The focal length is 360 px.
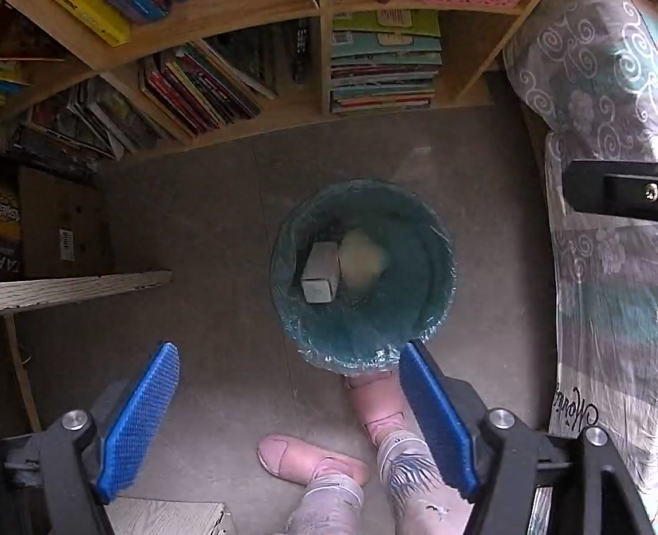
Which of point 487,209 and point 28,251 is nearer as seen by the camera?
point 28,251

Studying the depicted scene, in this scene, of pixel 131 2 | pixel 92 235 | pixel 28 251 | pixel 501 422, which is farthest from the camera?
pixel 92 235

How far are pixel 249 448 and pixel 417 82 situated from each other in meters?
0.820

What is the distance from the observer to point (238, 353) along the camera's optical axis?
737 mm

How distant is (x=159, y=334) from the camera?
29.29 inches

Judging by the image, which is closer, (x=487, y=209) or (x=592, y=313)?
(x=592, y=313)

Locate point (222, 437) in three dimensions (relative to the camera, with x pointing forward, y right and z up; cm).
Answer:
(72.3, -23.1, -38.4)

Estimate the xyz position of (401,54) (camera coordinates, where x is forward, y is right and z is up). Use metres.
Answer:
(0.470, 0.118, 0.320)

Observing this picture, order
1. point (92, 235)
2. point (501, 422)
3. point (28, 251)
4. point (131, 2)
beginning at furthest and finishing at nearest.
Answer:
1. point (92, 235)
2. point (28, 251)
3. point (131, 2)
4. point (501, 422)

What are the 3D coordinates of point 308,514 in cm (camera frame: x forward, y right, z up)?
(46.6, -2.0, -38.4)

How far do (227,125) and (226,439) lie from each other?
0.703m

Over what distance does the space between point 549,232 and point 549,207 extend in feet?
0.545

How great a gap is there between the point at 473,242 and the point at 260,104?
1.780ft

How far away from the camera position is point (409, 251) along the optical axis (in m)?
0.510

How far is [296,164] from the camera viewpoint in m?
0.737

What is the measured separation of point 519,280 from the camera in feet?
2.379

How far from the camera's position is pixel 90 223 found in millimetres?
651

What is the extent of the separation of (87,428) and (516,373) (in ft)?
2.786

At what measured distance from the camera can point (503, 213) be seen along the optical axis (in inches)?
28.35

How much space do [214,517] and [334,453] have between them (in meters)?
0.326

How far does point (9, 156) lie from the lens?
0.416m

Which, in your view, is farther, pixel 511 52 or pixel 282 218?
pixel 282 218

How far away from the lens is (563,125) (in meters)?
0.478
